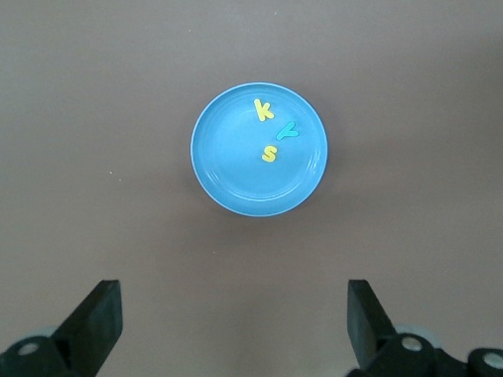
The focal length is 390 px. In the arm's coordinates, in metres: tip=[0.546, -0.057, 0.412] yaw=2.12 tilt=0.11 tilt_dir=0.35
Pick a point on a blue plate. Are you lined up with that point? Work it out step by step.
Blue plate: pixel (260, 139)
Spot straight below the gripper: (258, 131)
Error right in the image: about 0.003 m
Error up in the image: about -0.011 m
Image right, in the arm's axes = (cos(yaw), sin(yaw)) = (cos(2.12), sin(2.12)) = (-0.522, 0.853)
Image up, in the arm's axes = (-sin(yaw), cos(yaw)) = (-0.853, -0.522)
Move = error right * image right + error up * image up = 0.003 * (-0.522, 0.853) + (-0.011) * (-0.853, -0.522) = (0.008, 0.008) m
New position = tip + move = (0.546, -0.057) + (0.008, 0.008) = (0.554, -0.049) m
Length of the move = sqrt(0.008^2 + 0.008^2) = 0.011 m
Lined up (within 0.02 m)? 0.011 < 0.02, so yes
